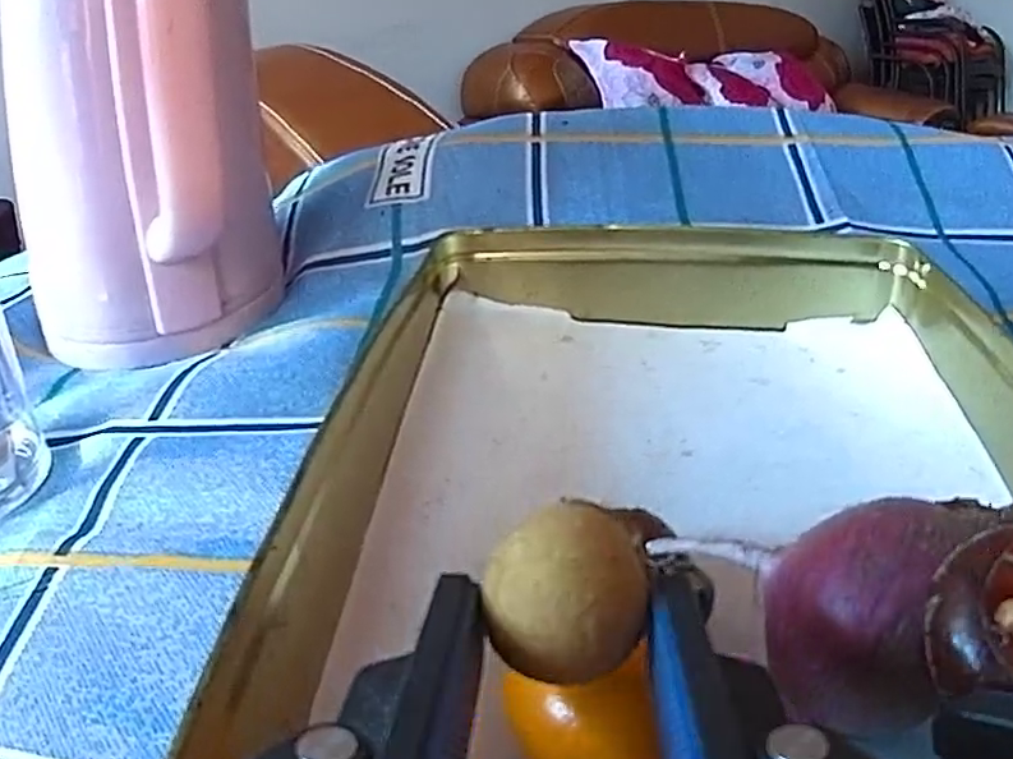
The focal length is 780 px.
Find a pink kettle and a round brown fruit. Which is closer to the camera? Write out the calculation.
Pink kettle: at (127, 27), depth ≈ 24.1 cm
Round brown fruit: at (567, 580), depth ≈ 10.8 cm
Comparison: 10.8 < 24.1
Answer: round brown fruit
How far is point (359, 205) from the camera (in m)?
0.42
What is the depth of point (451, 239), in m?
0.30
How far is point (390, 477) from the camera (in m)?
0.23
